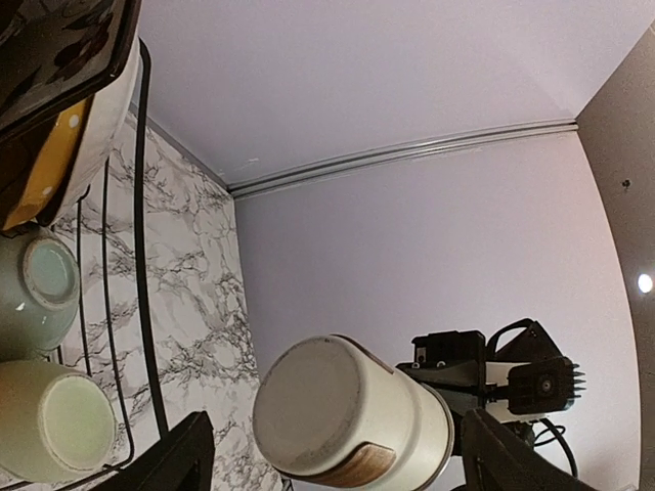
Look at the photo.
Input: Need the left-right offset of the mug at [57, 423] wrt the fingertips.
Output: Left by 14.2 cm
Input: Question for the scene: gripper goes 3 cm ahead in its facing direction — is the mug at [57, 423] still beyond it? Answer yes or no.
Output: No
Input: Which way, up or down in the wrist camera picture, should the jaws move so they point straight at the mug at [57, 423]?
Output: Down
